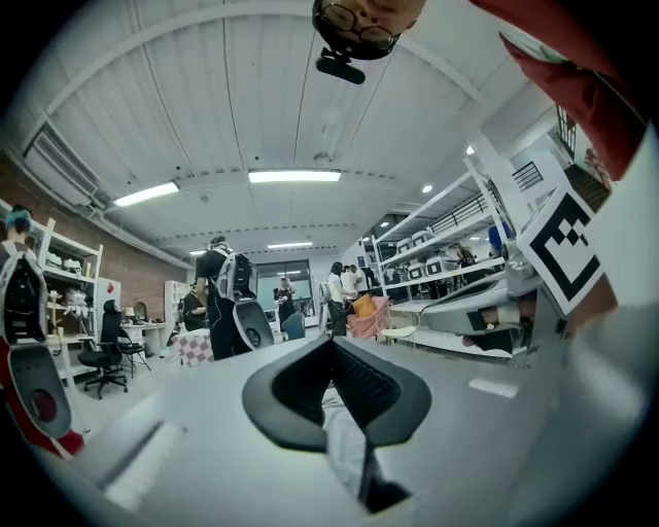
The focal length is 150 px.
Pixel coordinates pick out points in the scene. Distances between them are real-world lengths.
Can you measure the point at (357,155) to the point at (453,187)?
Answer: Approx. 1.43 meters
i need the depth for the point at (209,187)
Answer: Approx. 2.06 meters
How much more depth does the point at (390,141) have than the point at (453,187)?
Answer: Approx. 0.51 meters
